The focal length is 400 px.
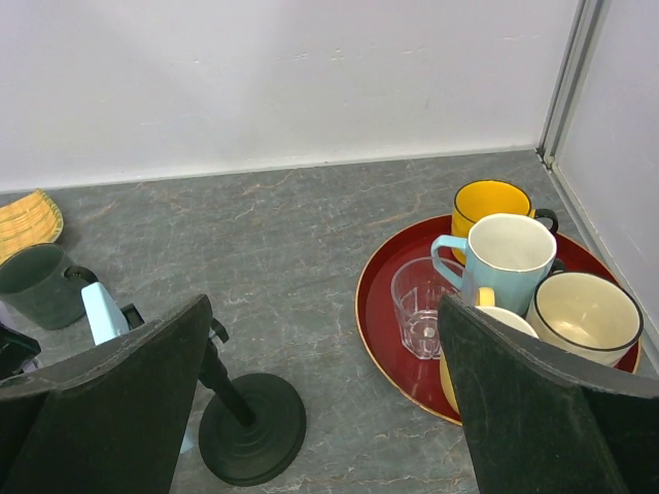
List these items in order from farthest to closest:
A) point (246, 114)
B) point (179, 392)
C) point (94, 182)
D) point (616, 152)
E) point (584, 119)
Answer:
point (94, 182) → point (246, 114) → point (584, 119) → point (616, 152) → point (179, 392)

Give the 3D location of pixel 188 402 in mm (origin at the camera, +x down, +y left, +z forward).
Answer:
(49, 44, 127)

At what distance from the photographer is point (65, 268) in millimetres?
516

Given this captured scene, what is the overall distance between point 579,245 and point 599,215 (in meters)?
0.122

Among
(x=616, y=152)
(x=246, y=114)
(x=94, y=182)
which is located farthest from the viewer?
(x=94, y=182)

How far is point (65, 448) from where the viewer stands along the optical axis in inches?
2.64

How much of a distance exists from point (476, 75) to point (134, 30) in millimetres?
543

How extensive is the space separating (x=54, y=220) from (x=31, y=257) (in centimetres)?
16.5

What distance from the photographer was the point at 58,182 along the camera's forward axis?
0.826 metres

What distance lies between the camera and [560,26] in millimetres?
590

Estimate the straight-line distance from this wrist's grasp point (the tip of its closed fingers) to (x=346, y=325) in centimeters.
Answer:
35.3

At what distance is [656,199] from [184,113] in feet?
2.315

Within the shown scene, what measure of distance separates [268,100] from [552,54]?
458mm

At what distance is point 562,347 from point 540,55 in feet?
1.593

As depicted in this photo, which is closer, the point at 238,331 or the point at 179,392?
the point at 179,392

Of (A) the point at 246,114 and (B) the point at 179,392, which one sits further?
(A) the point at 246,114

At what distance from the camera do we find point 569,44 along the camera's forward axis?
60.1 centimetres

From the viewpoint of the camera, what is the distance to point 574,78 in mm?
617

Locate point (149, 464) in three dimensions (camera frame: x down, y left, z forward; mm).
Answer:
(54, 44, 99)

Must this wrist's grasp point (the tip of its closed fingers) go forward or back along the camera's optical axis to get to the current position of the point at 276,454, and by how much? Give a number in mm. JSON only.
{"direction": "forward", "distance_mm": 238}

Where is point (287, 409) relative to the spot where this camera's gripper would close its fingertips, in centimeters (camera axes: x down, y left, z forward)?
(14.6, 3.9, 26.6)

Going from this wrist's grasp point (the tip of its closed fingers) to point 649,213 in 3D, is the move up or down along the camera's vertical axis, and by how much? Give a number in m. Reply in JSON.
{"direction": "up", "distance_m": 0.062}

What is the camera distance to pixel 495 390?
0.099 m

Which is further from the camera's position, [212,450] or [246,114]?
[246,114]

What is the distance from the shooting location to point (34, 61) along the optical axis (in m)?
0.657

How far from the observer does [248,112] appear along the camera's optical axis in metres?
0.706

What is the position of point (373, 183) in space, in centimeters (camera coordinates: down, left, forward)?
(-10.8, -7.7, 67.9)
